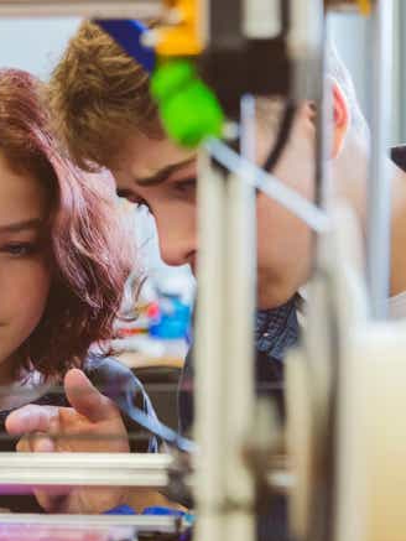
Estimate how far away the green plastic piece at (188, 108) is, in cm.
105.3
